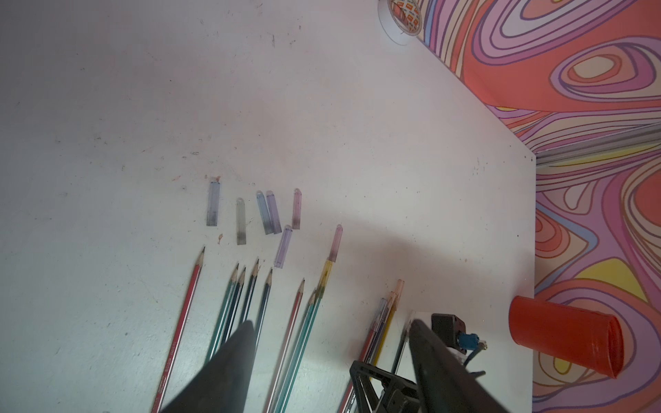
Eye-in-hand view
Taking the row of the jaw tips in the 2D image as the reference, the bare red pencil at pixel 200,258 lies above it.
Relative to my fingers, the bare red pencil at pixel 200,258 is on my left.
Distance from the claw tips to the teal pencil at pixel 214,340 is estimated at 8.4 in.
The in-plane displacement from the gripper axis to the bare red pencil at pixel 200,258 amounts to 5.5 in left and 2.9 in down.
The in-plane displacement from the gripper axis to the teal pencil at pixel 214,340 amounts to 4.9 in left and 5.7 in down.
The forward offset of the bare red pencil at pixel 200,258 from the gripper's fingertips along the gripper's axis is 5.2 in.
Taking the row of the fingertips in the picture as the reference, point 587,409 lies below it.
